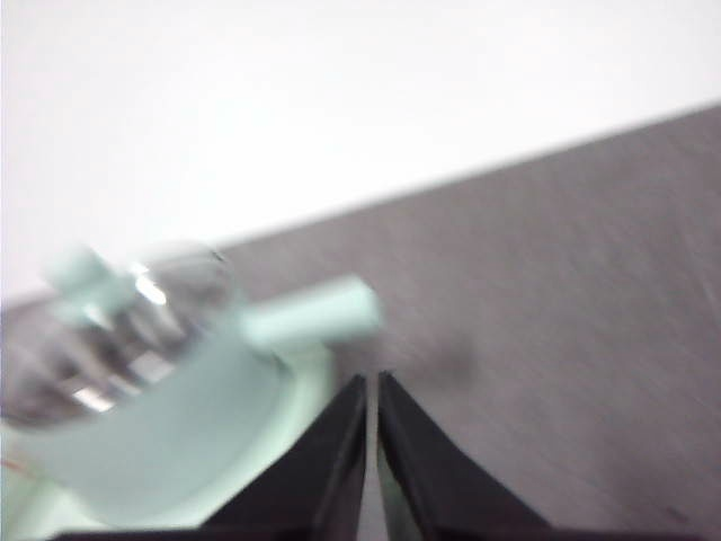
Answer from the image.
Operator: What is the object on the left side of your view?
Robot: A pale green pot with a clear lid
Operator: how far in front of the tool tip is the point seen at (147,435), along the approach
Give it in inches. Round it.
Robot: 5
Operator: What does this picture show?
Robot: It shows a blurry, tilted view of a pale green lidded pot beside a dark grey-brown surface, with your black gripper at the bottom edge.
Operator: The point seen at (147,435) - right of the hand or not? Yes or no?
Robot: No.
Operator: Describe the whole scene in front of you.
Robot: A pale mint-green pot with a see-through lid and a stubby handle is on the left, with more pale green material beneath it. Behind and to the right is a dark grey-brown surface, with a bright white area above it. The dark tips of your gripper show at the bottom, and the view is tilted and blurry.
